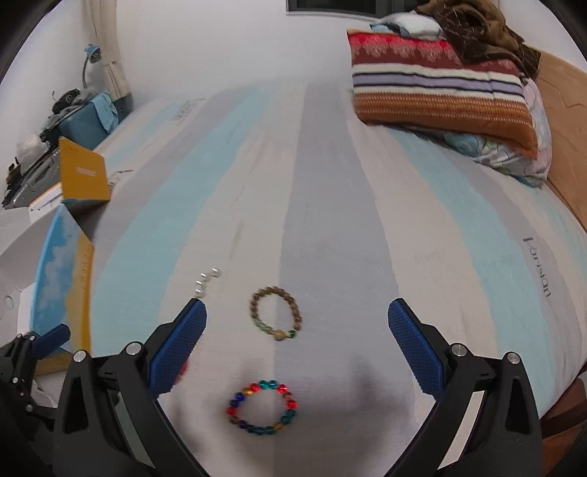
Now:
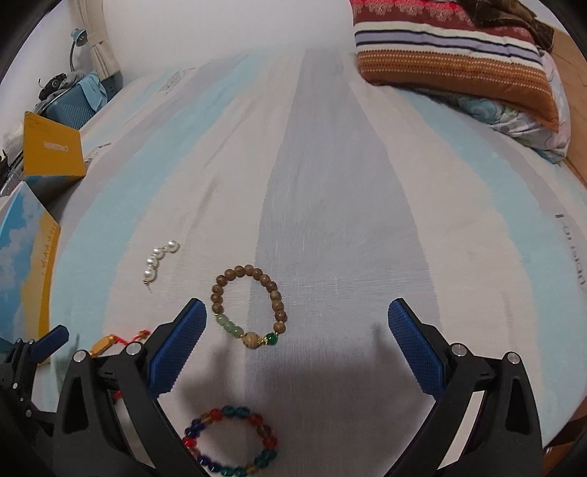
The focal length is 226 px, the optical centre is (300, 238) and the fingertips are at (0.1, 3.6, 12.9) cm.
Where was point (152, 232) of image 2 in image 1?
[194, 260]
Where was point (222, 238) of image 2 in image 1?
[253, 267]
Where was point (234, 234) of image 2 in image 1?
[262, 264]
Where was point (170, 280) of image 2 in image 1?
[216, 296]
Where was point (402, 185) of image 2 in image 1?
[384, 225]
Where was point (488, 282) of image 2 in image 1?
[448, 299]
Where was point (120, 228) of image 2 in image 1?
[163, 254]
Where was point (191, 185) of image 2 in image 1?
[222, 224]
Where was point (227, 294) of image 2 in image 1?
[260, 305]
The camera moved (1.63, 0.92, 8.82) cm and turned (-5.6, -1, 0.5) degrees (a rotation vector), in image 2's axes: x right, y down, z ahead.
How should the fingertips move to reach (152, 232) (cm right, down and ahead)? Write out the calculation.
Match in image 1: (194, 260)
Lens distortion: too large to triangulate
Estimated depth ≈ 20.1 cm
Right of the camera ≈ -15.6 cm
Down from the camera ≈ -0.7 cm
Offset = (right, down, depth) - fingertips = (-15.6, -0.7, 20.1) - (0.1, 3.6, 12.9) = (-15.7, -4.3, 7.2) cm
Between the fingers? no
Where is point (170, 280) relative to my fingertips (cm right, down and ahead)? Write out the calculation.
Match in image 1: (216, 296)
Lens distortion: too large to triangulate
Estimated depth ≈ 16.9 cm
Right of the camera ≈ -11.1 cm
Down from the camera ≈ 3.6 cm
Offset = (right, down, depth) - fingertips = (-11.1, 3.6, 16.9) - (0.1, 3.6, 12.9) = (-11.2, 0.0, 4.0) cm
Between the fingers? no
